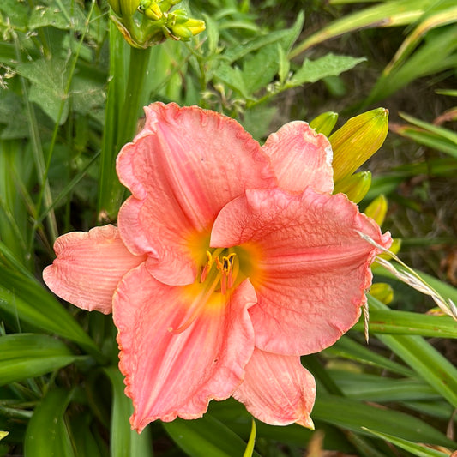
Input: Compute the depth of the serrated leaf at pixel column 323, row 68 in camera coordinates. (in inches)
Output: Roughly 14.6 in
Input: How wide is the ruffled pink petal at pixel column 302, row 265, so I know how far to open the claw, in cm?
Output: Roughly 6.2 cm
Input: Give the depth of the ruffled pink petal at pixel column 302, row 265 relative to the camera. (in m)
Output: Roughly 0.299 m
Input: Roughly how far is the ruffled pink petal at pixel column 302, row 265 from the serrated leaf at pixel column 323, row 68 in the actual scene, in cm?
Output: Roughly 11.5 cm
